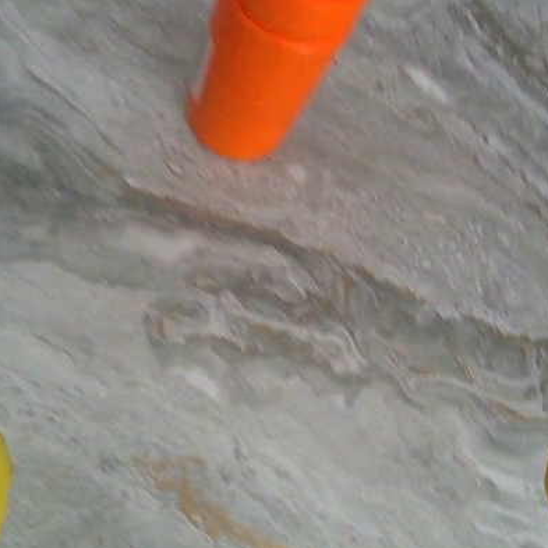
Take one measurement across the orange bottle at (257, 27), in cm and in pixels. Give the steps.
Actual size ≈ 5.0 cm
Opposite edges: (212, 13), (337, 54)
Size in the image = √((337 - 212)² + (54 - 13)²) = 132 px
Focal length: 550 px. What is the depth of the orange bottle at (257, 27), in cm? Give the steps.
Depth = focal length · actual size / size in the image = 550 · 5.0 / 132 = 20.8 cm
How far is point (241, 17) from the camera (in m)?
0.19
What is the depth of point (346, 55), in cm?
32.1
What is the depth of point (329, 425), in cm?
24.4
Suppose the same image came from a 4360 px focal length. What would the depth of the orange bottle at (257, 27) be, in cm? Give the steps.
Depth = focal length · actual size / size in the image = 4360 · 5.0 / 132 = 165.2 cm
